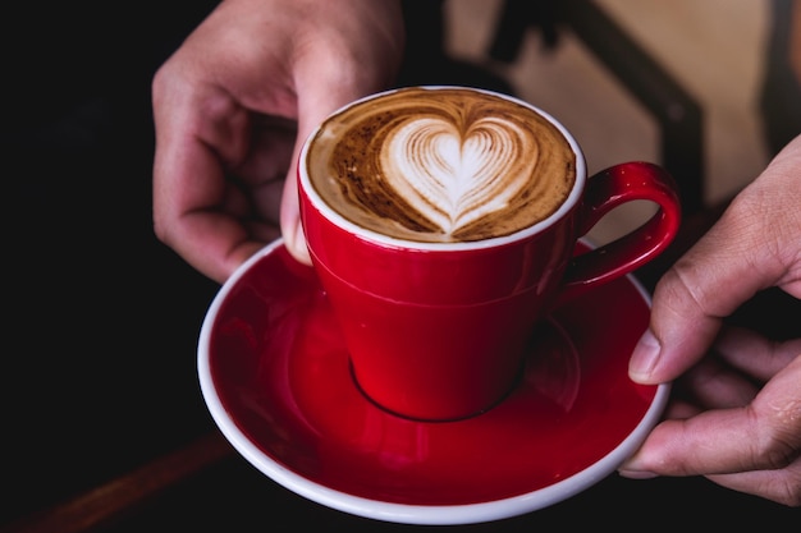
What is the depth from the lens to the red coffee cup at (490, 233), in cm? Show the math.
Edges: (300, 218), (680, 218)
Physical size across the line of sight ~ 12.7 cm
Apparent size = 680 - 300 = 380 px
Focal length ~ 1320 px
Distance = focal length * physical size / apparent size = 1320 * 12.7 / 380 = 44.1 cm
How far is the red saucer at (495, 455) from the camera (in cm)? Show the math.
Edges: (197, 367), (664, 411)
Physical size across the line of sight ~ 16.5 cm
Apparent size = sqrt((664 - 197)**2 + (411 - 367)**2) = 469 px
Distance = focal length * physical size / apparent size = 1320 * 16.5 / 469 = 46.4 cm
